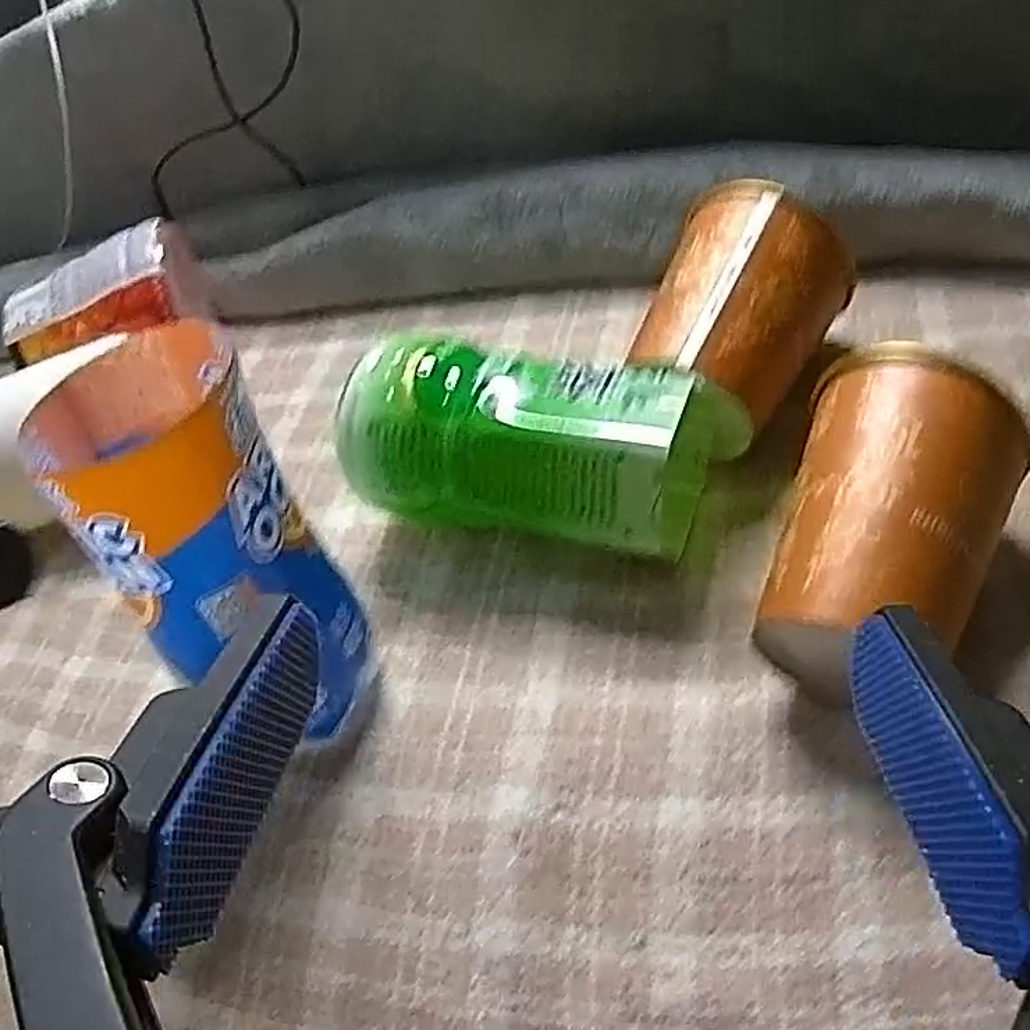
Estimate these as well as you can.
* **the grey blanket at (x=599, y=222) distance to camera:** 0.394 m
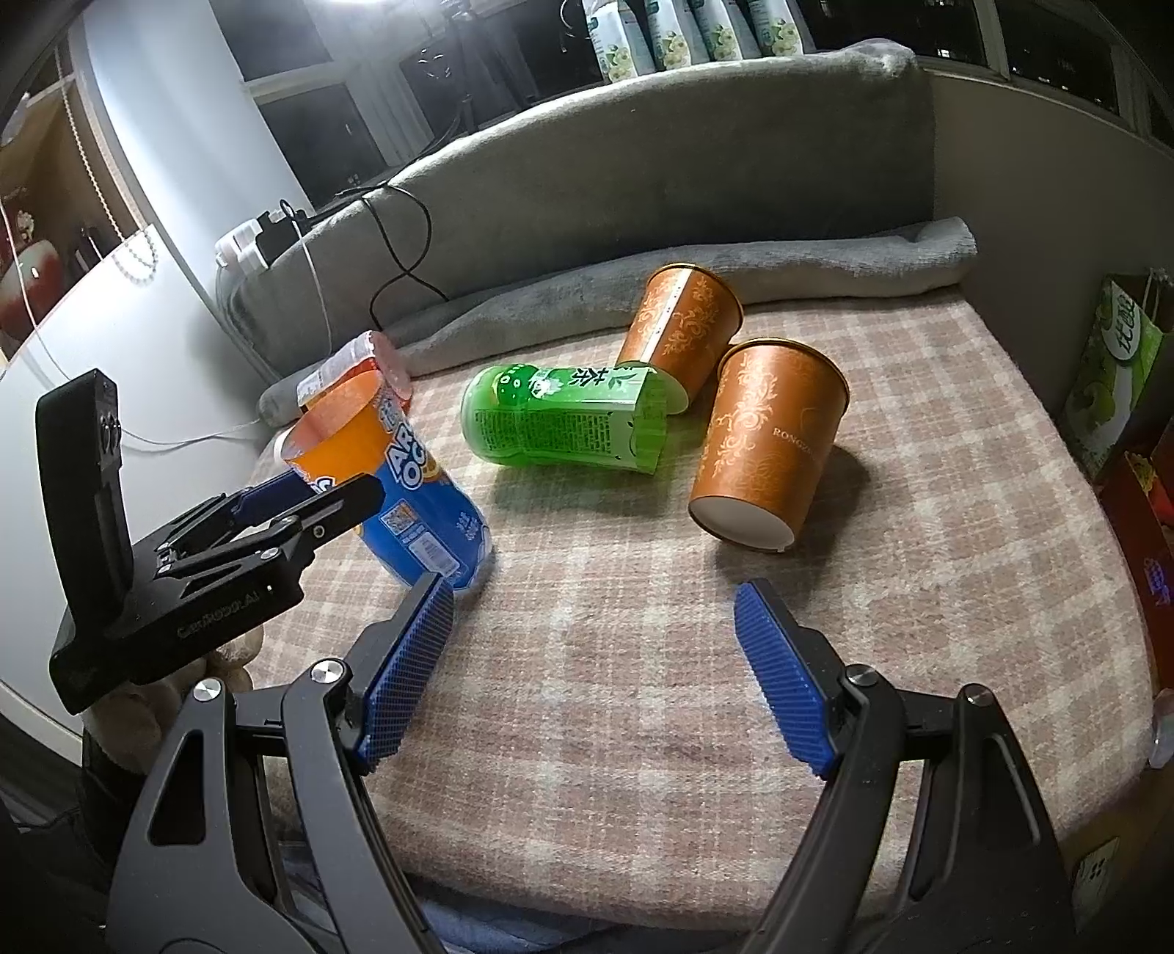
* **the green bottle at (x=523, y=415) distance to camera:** 0.255 m
